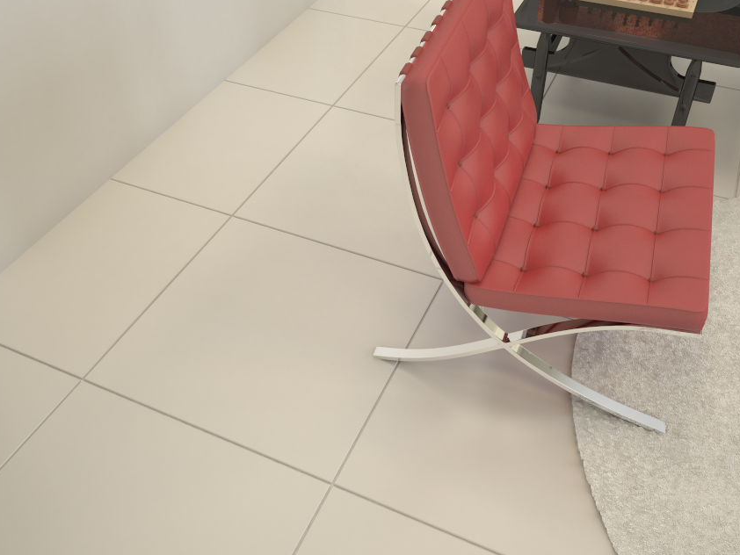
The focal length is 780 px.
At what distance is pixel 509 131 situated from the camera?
76.0 inches

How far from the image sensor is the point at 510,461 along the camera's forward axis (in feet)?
5.83

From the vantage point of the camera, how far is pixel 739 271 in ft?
7.20

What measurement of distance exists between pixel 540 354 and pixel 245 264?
862 millimetres

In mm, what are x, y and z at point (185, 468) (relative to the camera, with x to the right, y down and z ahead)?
(-415, 428, 1768)

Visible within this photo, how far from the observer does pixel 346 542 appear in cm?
164

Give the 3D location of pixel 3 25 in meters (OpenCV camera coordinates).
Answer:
(-0.95, -0.66, 1.97)

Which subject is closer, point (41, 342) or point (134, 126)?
point (41, 342)

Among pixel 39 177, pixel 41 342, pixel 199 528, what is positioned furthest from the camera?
pixel 39 177

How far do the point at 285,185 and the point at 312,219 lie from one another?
202 millimetres

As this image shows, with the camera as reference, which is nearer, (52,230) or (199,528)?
(199,528)

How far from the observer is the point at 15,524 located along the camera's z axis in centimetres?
167

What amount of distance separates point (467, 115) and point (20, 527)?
1.28 meters

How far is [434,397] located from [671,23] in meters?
1.42

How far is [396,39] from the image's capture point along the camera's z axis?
3.23 meters

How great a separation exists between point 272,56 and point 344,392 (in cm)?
173

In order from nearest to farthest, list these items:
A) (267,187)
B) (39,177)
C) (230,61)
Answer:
1. (39,177)
2. (267,187)
3. (230,61)

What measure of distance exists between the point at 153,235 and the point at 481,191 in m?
1.11

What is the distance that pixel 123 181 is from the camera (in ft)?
8.33

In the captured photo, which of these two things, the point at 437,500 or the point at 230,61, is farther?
the point at 230,61

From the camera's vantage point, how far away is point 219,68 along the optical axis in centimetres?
294

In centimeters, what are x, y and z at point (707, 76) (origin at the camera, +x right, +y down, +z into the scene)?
(130, -77, 297)

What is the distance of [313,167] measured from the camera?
258 cm
